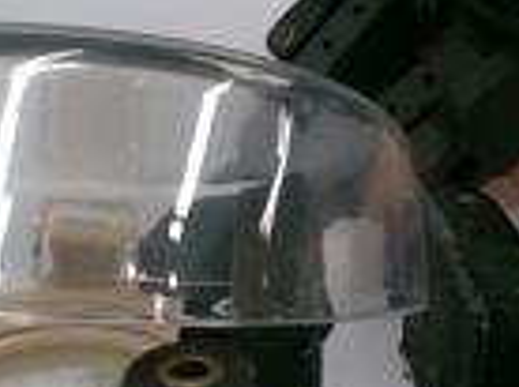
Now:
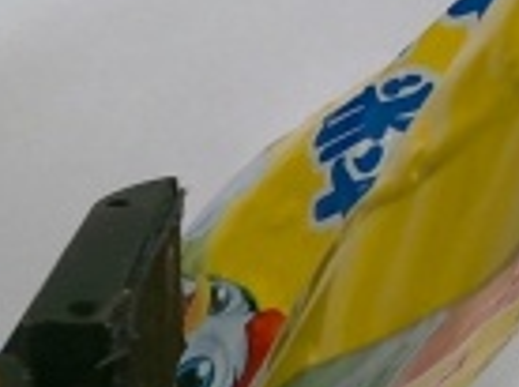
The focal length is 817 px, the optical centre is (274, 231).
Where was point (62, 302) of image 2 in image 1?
on the gripper
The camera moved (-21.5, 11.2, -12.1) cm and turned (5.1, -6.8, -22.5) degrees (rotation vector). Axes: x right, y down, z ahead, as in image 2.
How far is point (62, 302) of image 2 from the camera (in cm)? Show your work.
Match in image 1: it moves with the camera, so can't triangulate
Estimated depth ≈ 7.8 cm
